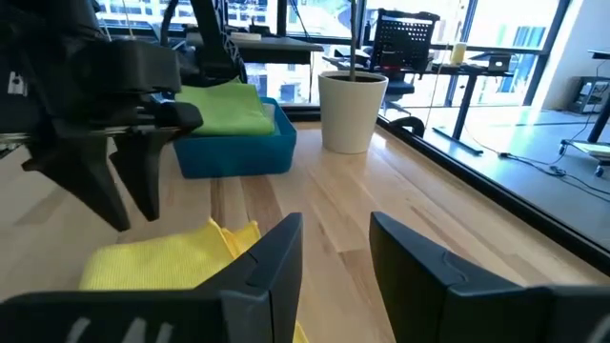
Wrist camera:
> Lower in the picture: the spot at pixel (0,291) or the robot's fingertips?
the spot at pixel (0,291)
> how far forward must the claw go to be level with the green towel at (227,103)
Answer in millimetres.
roughly 381 mm
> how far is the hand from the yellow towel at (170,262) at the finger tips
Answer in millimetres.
roughly 244 mm
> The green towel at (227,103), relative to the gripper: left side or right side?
left
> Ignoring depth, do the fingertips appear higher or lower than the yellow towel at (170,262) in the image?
higher
